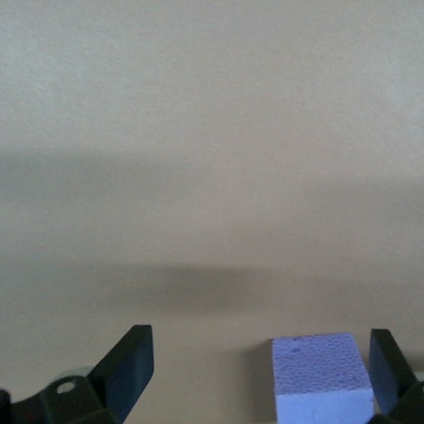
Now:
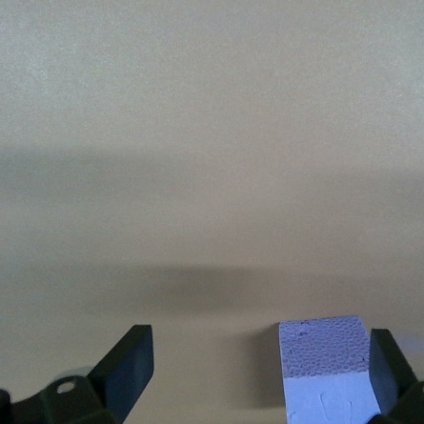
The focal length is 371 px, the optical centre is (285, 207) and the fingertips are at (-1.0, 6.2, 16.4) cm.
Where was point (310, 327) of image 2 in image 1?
[302, 343]
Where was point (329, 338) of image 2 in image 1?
[321, 355]
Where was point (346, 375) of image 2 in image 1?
[337, 393]
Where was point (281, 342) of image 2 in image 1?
[274, 358]
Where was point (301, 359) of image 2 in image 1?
[293, 376]
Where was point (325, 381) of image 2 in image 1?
[316, 398]
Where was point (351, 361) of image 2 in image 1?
[341, 379]
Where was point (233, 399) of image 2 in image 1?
[226, 415]
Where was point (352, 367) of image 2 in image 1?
[342, 385]
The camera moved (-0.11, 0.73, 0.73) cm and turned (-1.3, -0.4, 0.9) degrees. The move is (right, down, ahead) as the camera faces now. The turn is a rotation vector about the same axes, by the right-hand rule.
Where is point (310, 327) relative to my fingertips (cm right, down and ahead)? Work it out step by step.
In image 1: (302, 343)
Lens distortion: small
With the camera's turn undone = (302, 343) rotated by (1.3, 0.4, -0.9) degrees = (307, 333)
Disparity in y = 333 - 327 = 6 px, too small to triangulate
Depth: about 25.7 cm
Right of the camera = (x - centre x) * depth / focal length = (310 - 285) * 25.7 / 371 = 1.7 cm
Down from the camera = (y - centre y) * depth / focal length = (327 - 207) * 25.7 / 371 = 8.3 cm
From the fingertips = (right, down, depth) - fingertips = (1.7, 8.3, 25.7) - (-1.0, 6.2, 16.4) = (2.7, 2.1, 9.3) cm
Between the fingers? no
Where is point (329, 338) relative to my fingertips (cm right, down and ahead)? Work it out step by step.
In image 1: (321, 355)
Lens distortion: small
With the camera's turn undone = (321, 355) rotated by (1.3, 0.4, -0.9) degrees = (326, 345)
Disparity in y = 345 - 338 = 7 px, too small to triangulate
Depth: about 24.2 cm
Right of the camera = (x - centre x) * depth / focal length = (329 - 285) * 24.2 / 371 = 2.9 cm
Down from the camera = (y - centre y) * depth / focal length = (338 - 207) * 24.2 / 371 = 8.5 cm
From the fingertips = (right, down, depth) - fingertips = (2.9, 8.5, 24.2) - (-1.0, 6.2, 16.4) = (3.9, 2.3, 7.8) cm
Between the fingers? no
